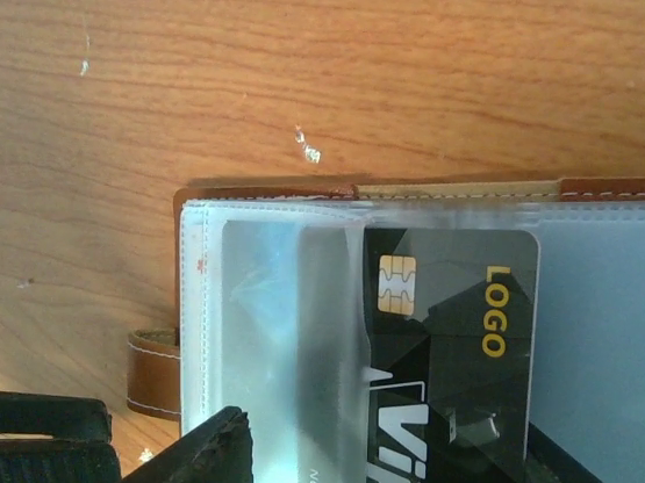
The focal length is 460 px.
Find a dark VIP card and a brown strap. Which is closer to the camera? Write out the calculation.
Dark VIP card: pixel (448, 293), depth ≈ 8.2 cm
Brown strap: pixel (153, 377), depth ≈ 12.6 cm
Compare the depths: 8.2 < 12.6
Closer: dark VIP card
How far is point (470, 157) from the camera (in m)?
0.097
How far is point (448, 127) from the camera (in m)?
0.098
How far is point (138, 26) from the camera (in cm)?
13.3
